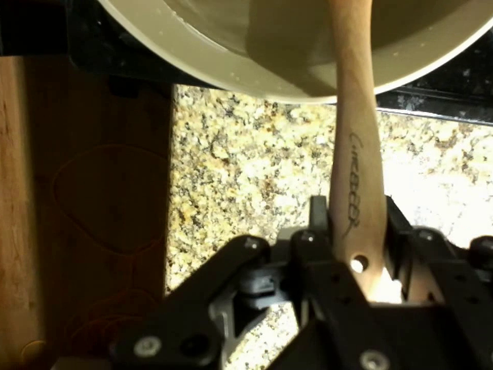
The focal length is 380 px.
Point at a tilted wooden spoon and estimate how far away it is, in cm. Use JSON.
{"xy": [359, 154], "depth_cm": 15.4}
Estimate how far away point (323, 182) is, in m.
0.394
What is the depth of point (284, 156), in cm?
38.3
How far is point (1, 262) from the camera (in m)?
1.362
